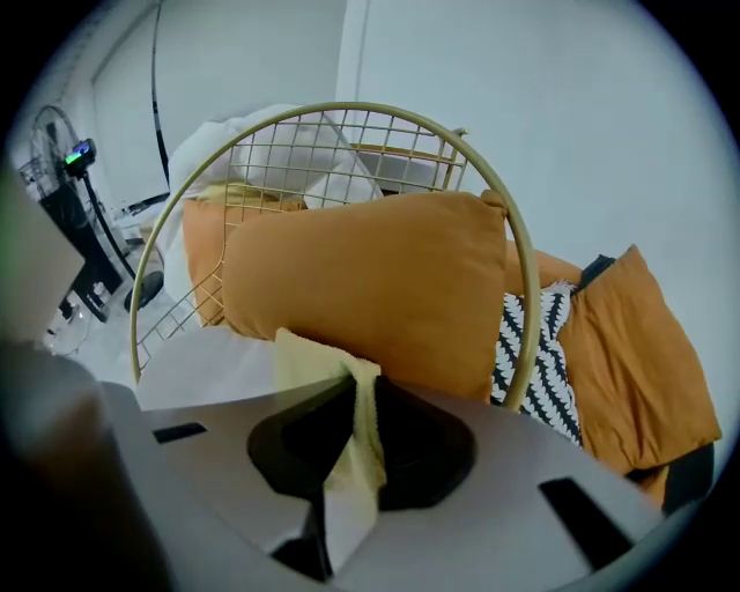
Query: camera to point (241, 176) distance pls
[cm]
Result: 36
Query: camera to point (374, 139) distance pls
[cm]
Result: 75
Query: camera to point (267, 185) distance pls
[cm]
Result: 38
Query: camera to point (353, 157) distance pls
[cm]
Result: 34
Query: camera to point (473, 145) distance pls
[cm]
Result: 69
